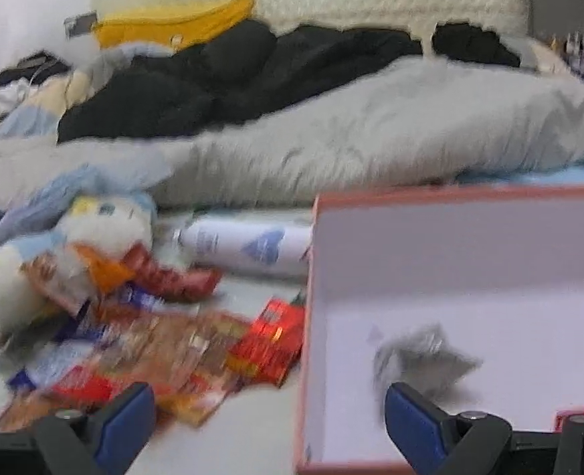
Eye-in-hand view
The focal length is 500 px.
The z-distance from the camera to point column 387, row 138 is 70.9 cm.
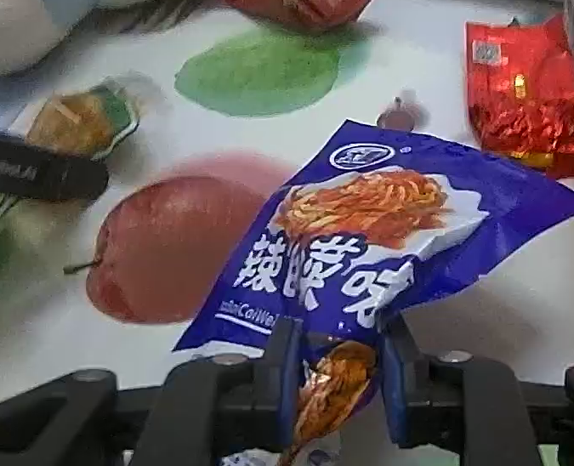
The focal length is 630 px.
The z-distance from the camera to point column 205, row 457 is 7.1 cm.
